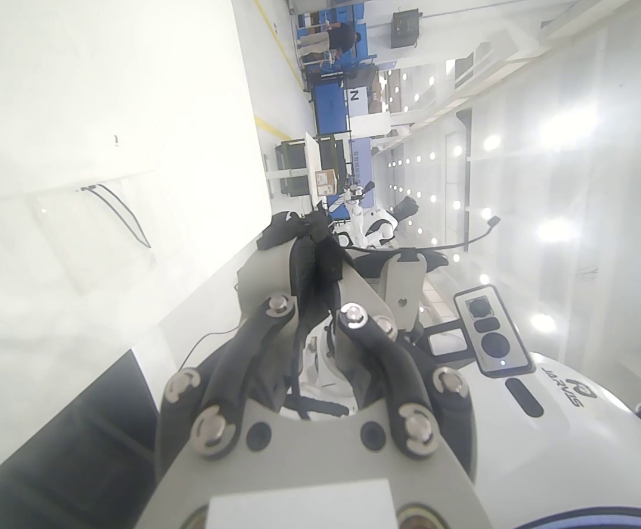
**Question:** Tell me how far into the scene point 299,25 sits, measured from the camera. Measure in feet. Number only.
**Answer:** 14.6

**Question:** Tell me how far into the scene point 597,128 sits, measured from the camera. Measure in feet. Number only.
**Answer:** 11.2

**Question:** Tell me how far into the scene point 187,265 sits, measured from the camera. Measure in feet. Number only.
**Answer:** 1.3

